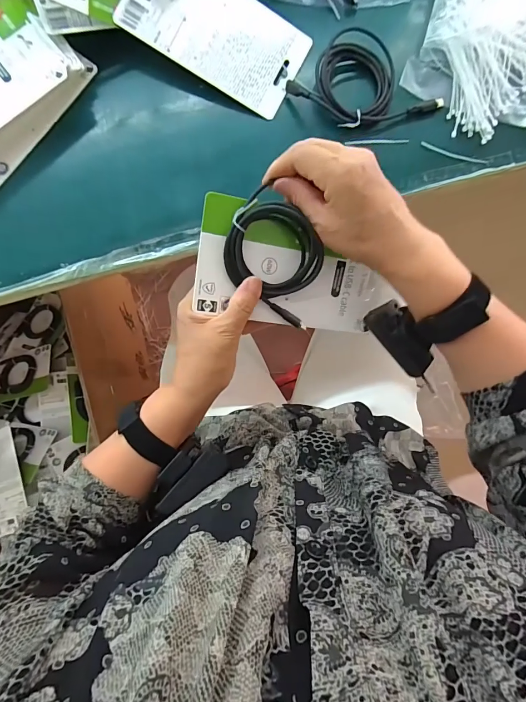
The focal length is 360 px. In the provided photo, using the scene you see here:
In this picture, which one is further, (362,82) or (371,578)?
(362,82)

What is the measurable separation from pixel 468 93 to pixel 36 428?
0.836 meters

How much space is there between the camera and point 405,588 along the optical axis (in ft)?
0.588

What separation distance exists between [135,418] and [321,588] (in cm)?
20.3

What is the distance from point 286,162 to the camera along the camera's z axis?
27.5 cm

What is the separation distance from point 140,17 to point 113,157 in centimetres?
13.2

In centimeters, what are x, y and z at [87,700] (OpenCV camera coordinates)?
(-7.6, 15.0, 15.5)

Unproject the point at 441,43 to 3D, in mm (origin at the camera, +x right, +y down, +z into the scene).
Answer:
(183, -315, 369)

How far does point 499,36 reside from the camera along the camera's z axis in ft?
1.207

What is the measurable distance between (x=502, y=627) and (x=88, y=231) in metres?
0.443

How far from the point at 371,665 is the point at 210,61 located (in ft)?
1.625

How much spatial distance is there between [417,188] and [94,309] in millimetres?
646

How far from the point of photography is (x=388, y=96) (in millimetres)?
377

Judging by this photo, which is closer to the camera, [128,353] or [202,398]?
[202,398]

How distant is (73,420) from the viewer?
27.52 inches

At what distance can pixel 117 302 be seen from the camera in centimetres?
94.6

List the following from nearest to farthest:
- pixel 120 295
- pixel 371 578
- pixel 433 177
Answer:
pixel 371 578, pixel 433 177, pixel 120 295

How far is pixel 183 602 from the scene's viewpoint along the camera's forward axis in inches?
6.97

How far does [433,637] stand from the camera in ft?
0.521

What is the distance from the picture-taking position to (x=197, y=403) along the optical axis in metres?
0.318

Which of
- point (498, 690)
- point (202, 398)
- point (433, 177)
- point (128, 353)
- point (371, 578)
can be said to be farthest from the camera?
point (128, 353)

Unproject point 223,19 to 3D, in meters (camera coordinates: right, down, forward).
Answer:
(-0.040, -0.339, 0.370)
